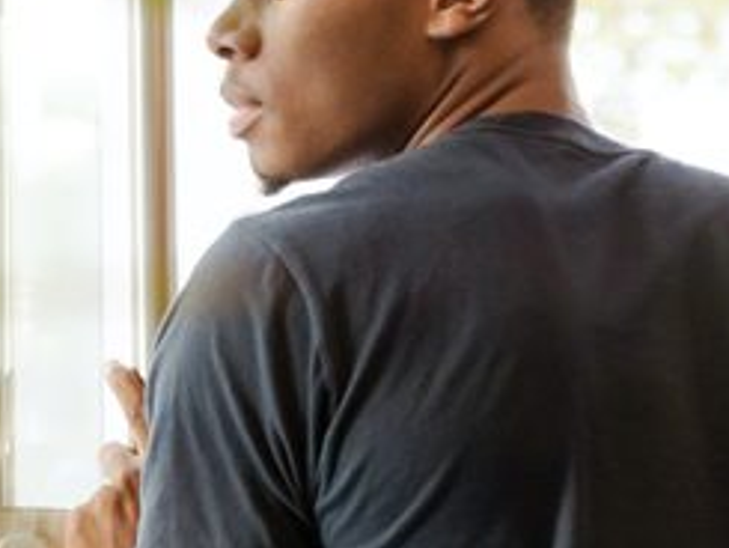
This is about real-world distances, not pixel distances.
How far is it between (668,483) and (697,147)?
1.34 m

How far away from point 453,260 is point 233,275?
105mm

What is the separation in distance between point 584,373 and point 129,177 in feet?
1.54

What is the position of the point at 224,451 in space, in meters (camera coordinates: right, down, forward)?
(-0.07, 0.08, 1.08)

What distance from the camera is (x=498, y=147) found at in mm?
1141

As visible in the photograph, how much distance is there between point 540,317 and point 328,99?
219mm

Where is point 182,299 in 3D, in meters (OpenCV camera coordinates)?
(-0.08, 0.01, 0.97)

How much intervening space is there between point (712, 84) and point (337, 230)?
1378 mm

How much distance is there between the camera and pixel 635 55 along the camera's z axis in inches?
91.9

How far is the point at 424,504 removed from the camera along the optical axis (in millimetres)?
1057

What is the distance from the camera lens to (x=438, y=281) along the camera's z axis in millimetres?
1066

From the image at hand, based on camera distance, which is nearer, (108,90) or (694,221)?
(694,221)

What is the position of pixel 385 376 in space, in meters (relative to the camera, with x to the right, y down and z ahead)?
(0.01, 0.05, 1.06)

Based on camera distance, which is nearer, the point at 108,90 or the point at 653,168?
the point at 653,168

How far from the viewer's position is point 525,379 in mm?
1059

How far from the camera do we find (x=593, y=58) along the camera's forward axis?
7.57ft

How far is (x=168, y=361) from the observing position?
105 centimetres

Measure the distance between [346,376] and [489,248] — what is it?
9 cm

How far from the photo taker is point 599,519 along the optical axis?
106 cm

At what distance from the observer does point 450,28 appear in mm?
1214
